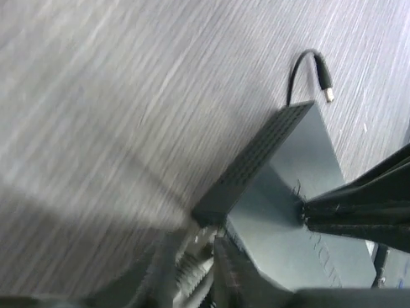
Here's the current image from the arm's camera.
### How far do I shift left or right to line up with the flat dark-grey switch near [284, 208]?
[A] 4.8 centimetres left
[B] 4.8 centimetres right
B

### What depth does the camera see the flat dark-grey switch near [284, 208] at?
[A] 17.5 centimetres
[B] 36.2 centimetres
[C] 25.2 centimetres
A

